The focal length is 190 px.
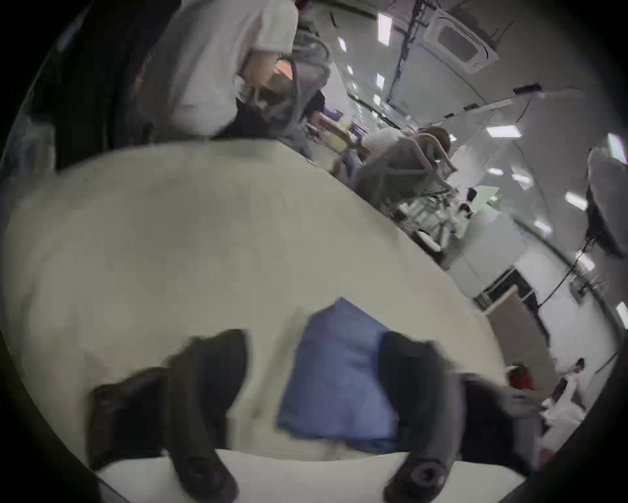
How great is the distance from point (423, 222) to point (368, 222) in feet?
12.59

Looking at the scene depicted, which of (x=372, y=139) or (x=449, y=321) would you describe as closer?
(x=449, y=321)

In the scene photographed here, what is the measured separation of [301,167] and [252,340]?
0.76 metres

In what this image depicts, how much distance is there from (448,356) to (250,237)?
1.864ft

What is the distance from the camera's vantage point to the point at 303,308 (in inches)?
10.06

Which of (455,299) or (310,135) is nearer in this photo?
(455,299)

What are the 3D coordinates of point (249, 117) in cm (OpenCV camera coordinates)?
(-27.1, -56.4, 61.9)

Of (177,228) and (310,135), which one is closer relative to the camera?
(177,228)

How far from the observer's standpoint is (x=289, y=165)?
71.2 centimetres

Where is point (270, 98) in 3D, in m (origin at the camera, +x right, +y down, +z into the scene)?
(-0.277, -0.957, 0.885)

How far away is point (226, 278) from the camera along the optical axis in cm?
21.9

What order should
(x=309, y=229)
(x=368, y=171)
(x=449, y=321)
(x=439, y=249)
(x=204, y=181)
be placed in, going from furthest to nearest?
(x=439, y=249), (x=368, y=171), (x=449, y=321), (x=309, y=229), (x=204, y=181)

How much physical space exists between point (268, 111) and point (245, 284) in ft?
3.81

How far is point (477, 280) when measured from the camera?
263.9 cm

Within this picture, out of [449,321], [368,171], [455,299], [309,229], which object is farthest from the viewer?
[368,171]

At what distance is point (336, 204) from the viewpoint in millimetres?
661

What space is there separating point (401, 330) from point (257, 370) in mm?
304

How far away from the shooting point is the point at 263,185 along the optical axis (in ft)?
1.50

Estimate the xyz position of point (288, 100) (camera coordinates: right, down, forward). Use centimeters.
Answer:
(-16.0, -93.4, 89.0)

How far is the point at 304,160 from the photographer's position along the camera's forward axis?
0.90m

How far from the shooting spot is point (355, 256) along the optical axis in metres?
0.46

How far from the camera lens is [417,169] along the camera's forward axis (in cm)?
86.8

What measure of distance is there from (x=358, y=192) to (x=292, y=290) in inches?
42.56
